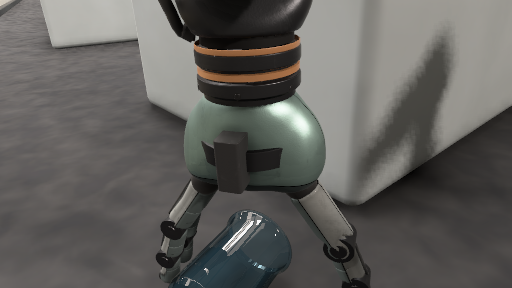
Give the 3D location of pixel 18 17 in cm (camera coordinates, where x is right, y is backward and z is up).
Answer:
(-189.5, -286.1, 100.9)

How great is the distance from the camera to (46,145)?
60.8cm

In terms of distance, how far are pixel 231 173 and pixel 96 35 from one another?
1.530 meters

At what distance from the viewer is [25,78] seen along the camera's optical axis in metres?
1.036

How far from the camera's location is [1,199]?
0.460 m

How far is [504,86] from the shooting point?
610 millimetres

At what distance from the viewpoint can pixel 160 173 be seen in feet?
1.667

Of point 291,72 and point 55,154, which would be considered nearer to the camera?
point 291,72

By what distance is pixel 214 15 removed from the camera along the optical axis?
0.167m

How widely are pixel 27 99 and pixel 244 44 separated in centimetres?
86.4

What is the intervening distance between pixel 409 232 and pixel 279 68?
0.912ft

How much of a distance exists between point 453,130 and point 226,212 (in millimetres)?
350

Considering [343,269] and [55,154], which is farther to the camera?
[55,154]

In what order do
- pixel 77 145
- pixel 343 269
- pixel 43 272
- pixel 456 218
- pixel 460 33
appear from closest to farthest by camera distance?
pixel 343 269 < pixel 43 272 < pixel 456 218 < pixel 460 33 < pixel 77 145

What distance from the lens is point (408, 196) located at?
437mm

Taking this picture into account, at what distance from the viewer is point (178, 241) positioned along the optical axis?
0.262 m

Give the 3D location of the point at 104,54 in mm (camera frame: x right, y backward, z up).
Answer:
(-562, -1329, 332)

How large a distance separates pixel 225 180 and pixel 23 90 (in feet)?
3.103

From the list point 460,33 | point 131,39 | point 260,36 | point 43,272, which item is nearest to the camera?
point 260,36

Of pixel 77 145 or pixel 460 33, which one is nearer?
pixel 460 33

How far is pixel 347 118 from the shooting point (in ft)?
1.215

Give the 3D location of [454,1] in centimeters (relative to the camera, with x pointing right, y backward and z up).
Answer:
(22.0, -39.8, 15.8)

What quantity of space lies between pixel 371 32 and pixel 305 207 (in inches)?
7.49
